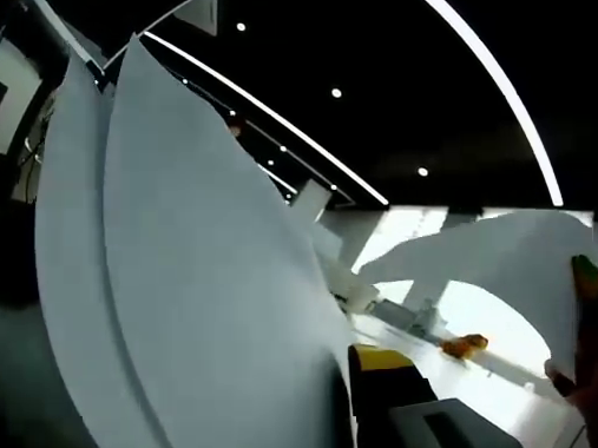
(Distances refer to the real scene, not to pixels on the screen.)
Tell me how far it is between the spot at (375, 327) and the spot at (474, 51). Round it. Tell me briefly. Best guess: 6 ft.
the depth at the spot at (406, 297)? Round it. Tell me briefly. Roughly 10 ft.
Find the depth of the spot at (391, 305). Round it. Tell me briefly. 6 ft.
